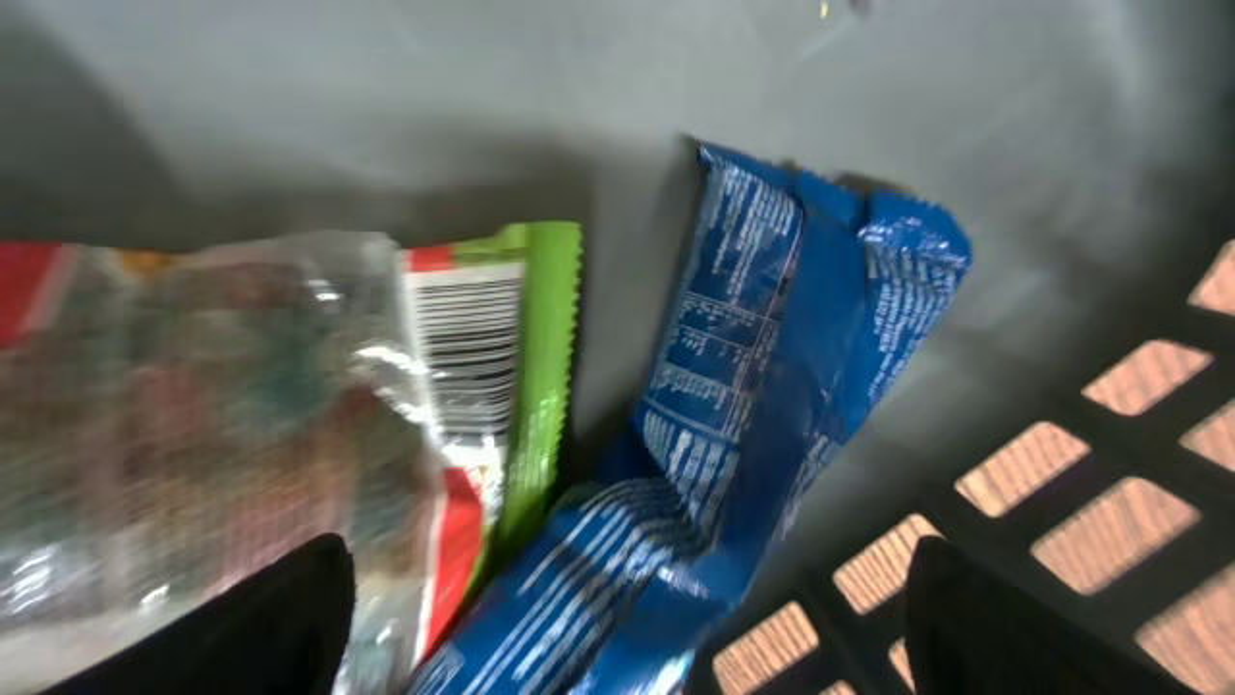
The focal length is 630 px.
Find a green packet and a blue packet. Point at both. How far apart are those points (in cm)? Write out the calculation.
Green packet: at (494, 282), depth: about 11.4 cm
Blue packet: at (782, 360), depth: about 11.6 cm
Offset in the image plane: about 5.4 cm
Depth offset = 11.6 - 11.4 = 0.2 cm
Distance = sqrt(offset in the image plane^2 + depth offset^2) = sqrt(5.4^2 + 0.2^2) = 5.4 cm
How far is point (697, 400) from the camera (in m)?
0.121
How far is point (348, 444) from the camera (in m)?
0.108
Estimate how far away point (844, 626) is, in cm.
14.0
